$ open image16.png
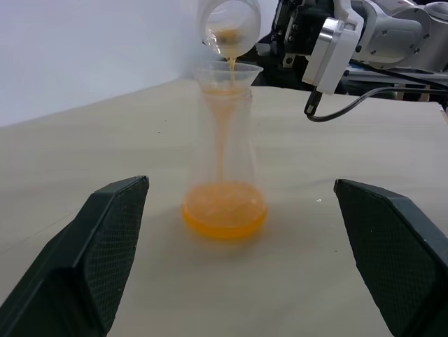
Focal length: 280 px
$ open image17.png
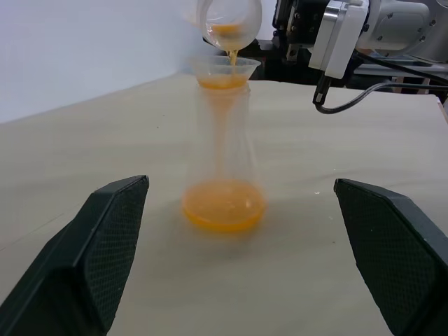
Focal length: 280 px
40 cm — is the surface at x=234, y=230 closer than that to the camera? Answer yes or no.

yes

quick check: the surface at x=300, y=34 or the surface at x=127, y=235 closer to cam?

For the surface at x=300, y=34 versus the surface at x=127, y=235, closer to the camera is the surface at x=127, y=235.

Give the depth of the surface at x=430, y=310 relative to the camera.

From the lens, the surface at x=430, y=310 is about 5.8 cm away.

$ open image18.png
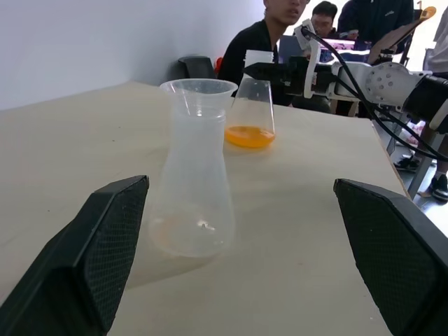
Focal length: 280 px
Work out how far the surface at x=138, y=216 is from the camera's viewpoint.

Seen from the camera, the surface at x=138, y=216 lies at a depth of 9.0 cm.

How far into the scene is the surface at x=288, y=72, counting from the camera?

Seen from the camera, the surface at x=288, y=72 lies at a depth of 39.8 cm.

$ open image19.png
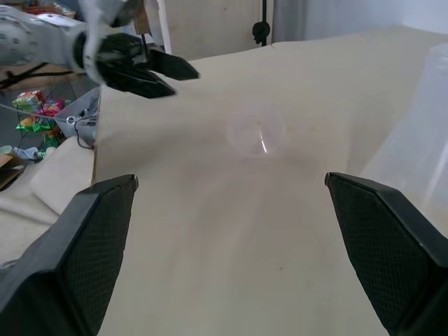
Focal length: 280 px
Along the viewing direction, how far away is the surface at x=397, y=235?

The distance between the camera and the surface at x=397, y=235 comes out to 6.4 cm.

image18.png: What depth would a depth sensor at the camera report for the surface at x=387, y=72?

From the lens, the surface at x=387, y=72 is about 35.1 cm away.

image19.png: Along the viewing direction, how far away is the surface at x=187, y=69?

Measured from the camera, the surface at x=187, y=69 is 33.4 cm away.

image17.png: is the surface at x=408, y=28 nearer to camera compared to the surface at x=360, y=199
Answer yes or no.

no

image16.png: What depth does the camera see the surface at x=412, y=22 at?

The estimated depth of the surface at x=412, y=22 from the camera is 24.3 cm.

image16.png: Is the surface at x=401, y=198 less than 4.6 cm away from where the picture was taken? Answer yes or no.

no

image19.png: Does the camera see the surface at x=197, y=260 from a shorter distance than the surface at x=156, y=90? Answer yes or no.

yes

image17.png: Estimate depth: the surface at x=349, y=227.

The surface at x=349, y=227 sits 9.2 cm from the camera.

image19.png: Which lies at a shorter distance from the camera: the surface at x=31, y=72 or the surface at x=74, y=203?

Of the surface at x=74, y=203 and the surface at x=31, y=72, the one nearer the lens is the surface at x=74, y=203.

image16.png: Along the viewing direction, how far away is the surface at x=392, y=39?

The scene depth at the surface at x=392, y=39 is 24.7 cm.

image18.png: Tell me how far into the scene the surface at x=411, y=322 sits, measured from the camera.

Along the camera's viewing axis, the surface at x=411, y=322 is 6.2 cm out.

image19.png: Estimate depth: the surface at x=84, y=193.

Seen from the camera, the surface at x=84, y=193 lies at a depth of 7.5 cm.

